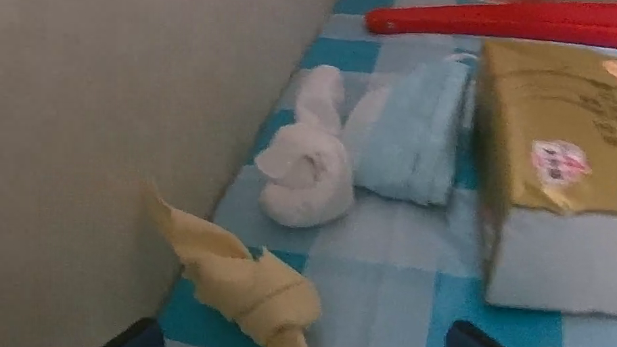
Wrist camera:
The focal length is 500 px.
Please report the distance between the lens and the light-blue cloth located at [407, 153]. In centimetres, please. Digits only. 23.4
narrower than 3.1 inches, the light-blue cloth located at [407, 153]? yes
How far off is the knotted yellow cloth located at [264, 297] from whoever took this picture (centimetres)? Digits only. 17.7
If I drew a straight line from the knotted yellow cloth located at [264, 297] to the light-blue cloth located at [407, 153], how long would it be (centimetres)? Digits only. 10.2
